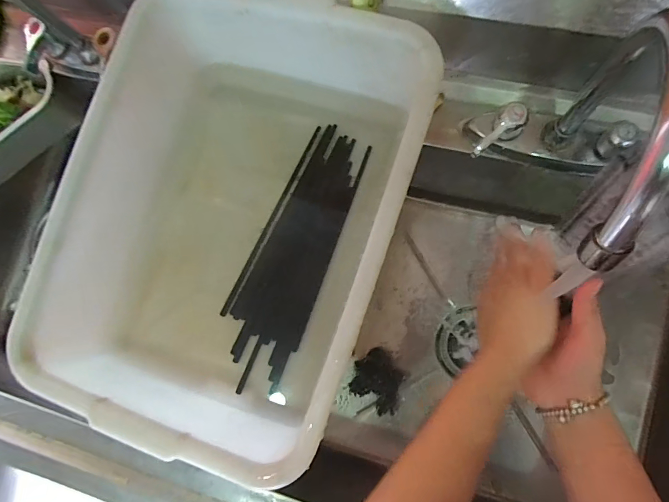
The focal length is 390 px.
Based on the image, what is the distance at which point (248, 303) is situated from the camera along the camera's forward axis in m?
0.422

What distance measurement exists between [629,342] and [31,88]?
0.903 m

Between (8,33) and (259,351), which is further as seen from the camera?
(8,33)

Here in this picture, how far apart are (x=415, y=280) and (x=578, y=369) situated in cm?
30.0

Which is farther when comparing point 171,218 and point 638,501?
point 171,218

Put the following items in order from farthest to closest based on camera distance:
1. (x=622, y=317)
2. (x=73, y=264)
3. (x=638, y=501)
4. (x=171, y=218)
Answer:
(x=622, y=317) > (x=171, y=218) > (x=73, y=264) > (x=638, y=501)

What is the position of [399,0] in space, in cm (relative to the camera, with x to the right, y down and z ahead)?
(6.1, -22.7, 37.0)

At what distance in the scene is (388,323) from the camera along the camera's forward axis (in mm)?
584

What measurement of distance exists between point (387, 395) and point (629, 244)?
1.323ft

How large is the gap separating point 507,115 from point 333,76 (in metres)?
0.186

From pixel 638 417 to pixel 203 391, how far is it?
0.558m

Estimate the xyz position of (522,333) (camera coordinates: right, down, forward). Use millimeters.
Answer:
(153, 67, 303)

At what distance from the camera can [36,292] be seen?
0.369 m

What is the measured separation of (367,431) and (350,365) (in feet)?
0.340

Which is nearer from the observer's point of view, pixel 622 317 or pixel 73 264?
pixel 73 264

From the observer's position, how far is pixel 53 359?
366 millimetres

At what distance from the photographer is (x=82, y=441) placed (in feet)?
1.433

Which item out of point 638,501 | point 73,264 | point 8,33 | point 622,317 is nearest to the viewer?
point 638,501

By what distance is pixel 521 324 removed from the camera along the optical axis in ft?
1.000

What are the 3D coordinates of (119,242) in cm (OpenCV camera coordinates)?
(-22.6, -0.8, 42.4)

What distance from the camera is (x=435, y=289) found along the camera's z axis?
586mm

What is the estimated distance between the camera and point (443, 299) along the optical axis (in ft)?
1.901

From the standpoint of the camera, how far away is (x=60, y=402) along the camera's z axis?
1.133ft
